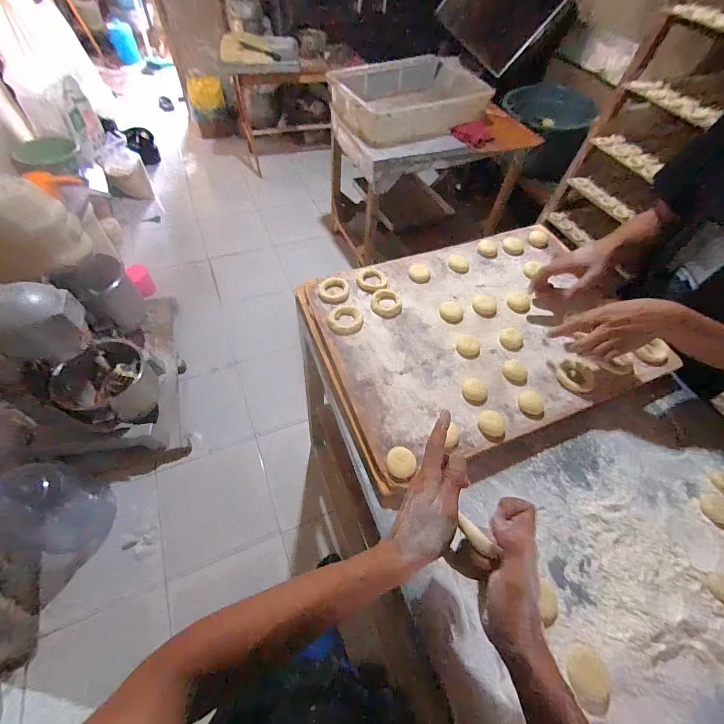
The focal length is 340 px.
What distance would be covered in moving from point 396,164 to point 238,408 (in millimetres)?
1269

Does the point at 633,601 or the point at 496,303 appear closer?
the point at 633,601

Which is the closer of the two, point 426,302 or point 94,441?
point 426,302

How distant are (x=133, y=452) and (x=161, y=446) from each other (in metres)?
0.089

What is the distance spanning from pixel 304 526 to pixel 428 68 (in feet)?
7.522

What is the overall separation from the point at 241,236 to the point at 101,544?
1.765 m

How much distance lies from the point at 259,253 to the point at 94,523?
1.539 meters

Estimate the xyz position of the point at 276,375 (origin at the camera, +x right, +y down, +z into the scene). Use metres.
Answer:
(-0.429, 0.067, 1.692)

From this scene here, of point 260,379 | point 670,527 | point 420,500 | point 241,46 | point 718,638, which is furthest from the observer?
point 241,46

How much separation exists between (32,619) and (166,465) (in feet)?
1.715

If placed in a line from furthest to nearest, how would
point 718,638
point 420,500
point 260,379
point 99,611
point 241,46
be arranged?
point 241,46 → point 260,379 → point 99,611 → point 718,638 → point 420,500

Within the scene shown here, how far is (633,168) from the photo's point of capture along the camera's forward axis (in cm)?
139.7

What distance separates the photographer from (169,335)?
1618 millimetres

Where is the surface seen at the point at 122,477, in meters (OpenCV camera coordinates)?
(-0.874, 0.420, 1.224)

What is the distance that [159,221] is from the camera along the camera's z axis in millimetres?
2029

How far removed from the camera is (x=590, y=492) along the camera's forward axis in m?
0.512

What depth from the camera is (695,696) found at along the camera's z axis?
0.380 metres

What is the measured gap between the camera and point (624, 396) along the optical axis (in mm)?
572

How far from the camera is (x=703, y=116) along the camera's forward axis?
46.67 inches

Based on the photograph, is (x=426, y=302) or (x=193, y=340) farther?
(x=193, y=340)

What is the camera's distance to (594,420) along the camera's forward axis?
0.568m

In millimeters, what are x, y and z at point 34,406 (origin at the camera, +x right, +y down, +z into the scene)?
(-1062, 146, 1089)

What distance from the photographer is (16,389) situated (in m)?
1.022
